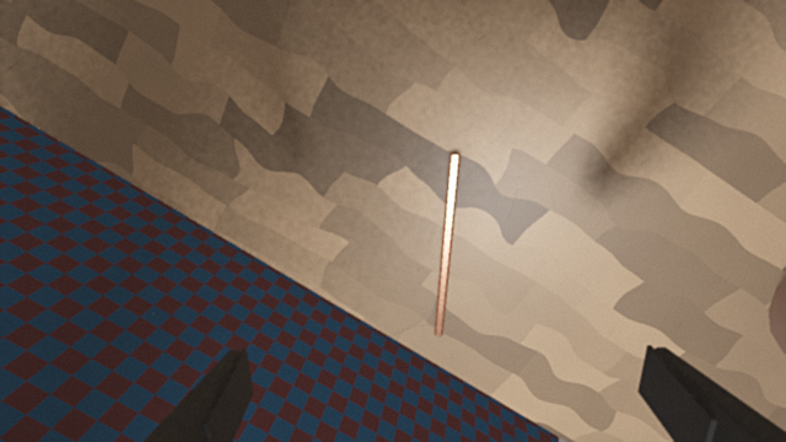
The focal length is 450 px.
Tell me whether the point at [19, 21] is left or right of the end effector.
My answer: left.

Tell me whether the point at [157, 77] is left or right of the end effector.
My answer: left.

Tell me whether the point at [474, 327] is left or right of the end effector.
My answer: right.

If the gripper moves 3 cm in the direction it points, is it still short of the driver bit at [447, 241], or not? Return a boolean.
True

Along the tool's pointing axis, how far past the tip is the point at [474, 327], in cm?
7.6 cm forward.

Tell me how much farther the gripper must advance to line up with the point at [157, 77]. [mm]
The point at [157, 77] is 90 mm ahead.

